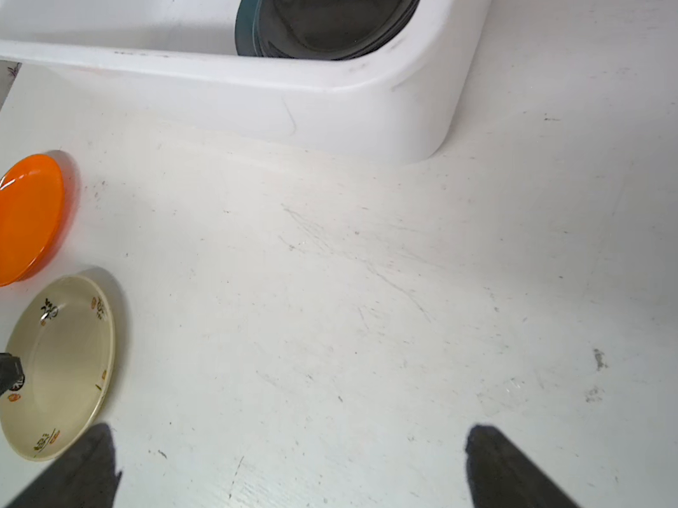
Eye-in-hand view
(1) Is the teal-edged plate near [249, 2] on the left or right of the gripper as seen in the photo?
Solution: Going by the photo, left.
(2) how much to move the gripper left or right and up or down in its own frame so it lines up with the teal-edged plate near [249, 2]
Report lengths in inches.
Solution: Shift 1.3 in left and 2.6 in up.
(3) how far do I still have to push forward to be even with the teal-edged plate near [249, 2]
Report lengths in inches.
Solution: Roughly 14.4 in ahead of the tips.
